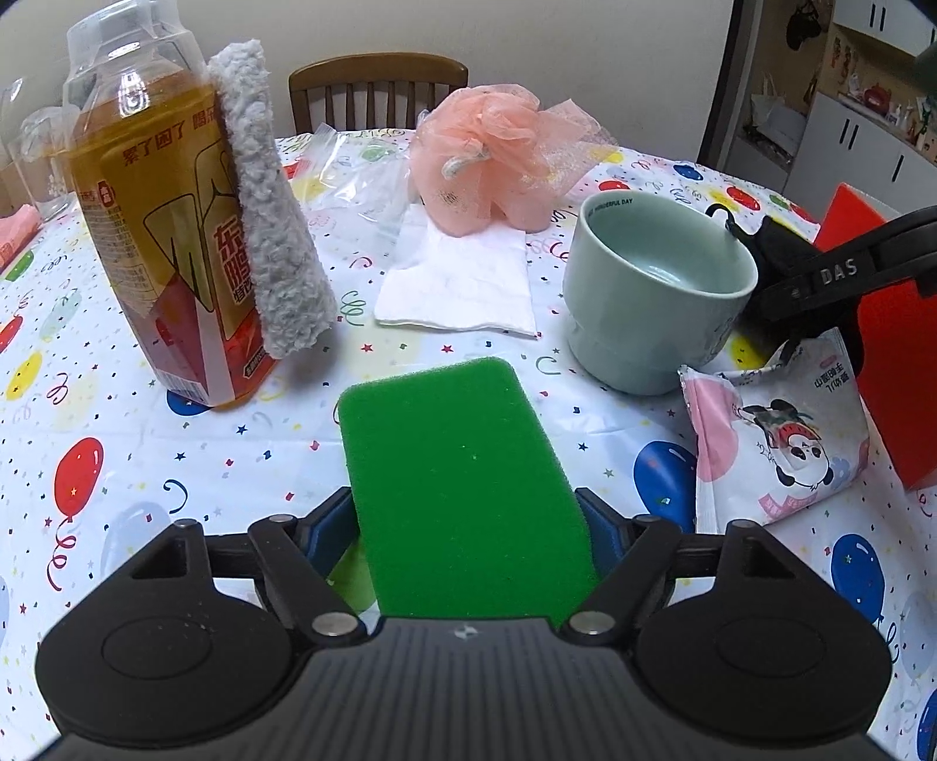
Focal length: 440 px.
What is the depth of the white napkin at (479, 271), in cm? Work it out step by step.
Physical span ≈ 8.0 cm
Endpoints: (394, 263), (528, 276)
Apparent span = √((528 − 394)² + (276 − 263)²) = 135 px
Depth = focal length × physical span / apparent span = 440 × 8.0 / 135 = 26.1 cm
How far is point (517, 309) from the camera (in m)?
0.23
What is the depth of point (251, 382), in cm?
18.5
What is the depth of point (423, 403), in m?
0.14
